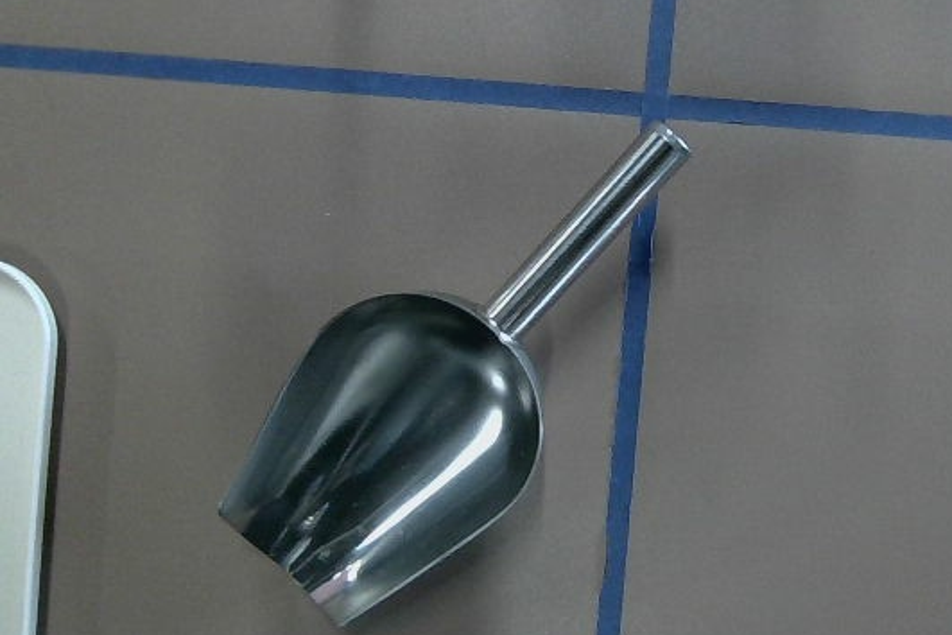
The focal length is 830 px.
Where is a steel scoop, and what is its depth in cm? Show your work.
Location: (397, 451)
Edges: (280, 564), (678, 135)
Size in pixels = √((678 − 280)² + (564 − 135)²) = 585 px
Physical size ≈ 23.4 cm
Depth = focal length × physical size / size in pixels = 830 × 23.4 / 585 = 33.2 cm
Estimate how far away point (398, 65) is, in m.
0.35
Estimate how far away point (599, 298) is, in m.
0.35
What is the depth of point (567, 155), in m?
0.35
